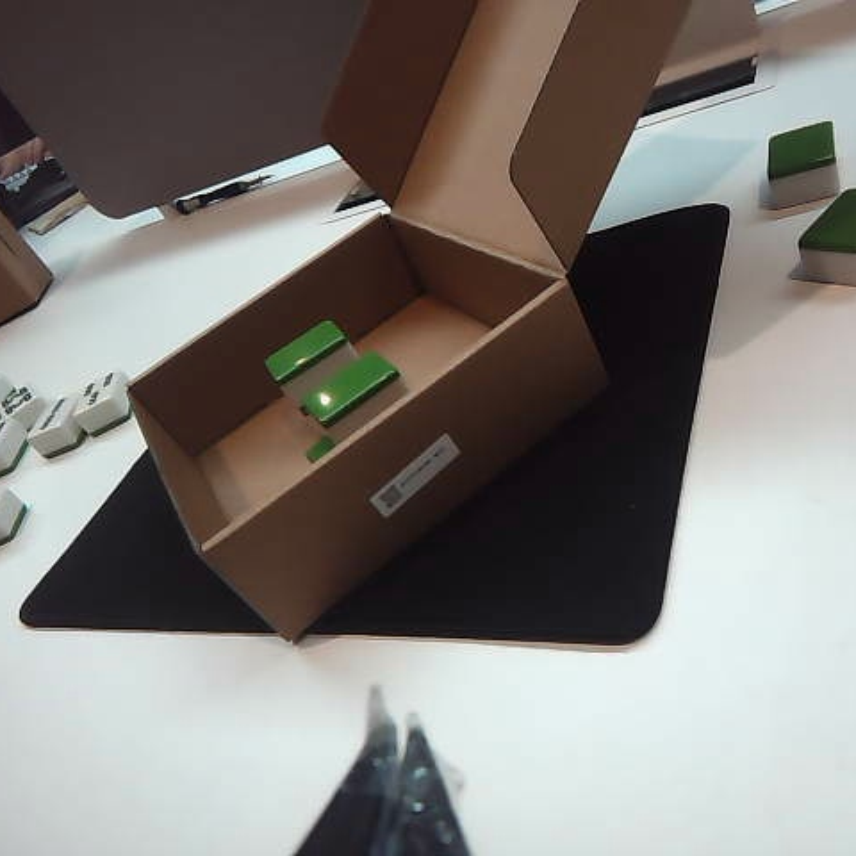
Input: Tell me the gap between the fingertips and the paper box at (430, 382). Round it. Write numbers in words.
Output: Twenty-four centimetres
